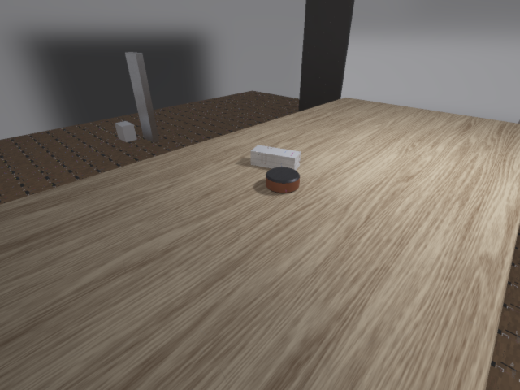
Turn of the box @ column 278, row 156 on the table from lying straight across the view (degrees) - 24 degrees
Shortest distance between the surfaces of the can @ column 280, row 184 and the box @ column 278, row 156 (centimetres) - 4.1 centimeters
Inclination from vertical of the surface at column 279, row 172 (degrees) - 90 degrees
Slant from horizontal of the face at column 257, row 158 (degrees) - 90 degrees
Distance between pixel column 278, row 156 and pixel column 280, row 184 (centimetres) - 13.7 centimeters
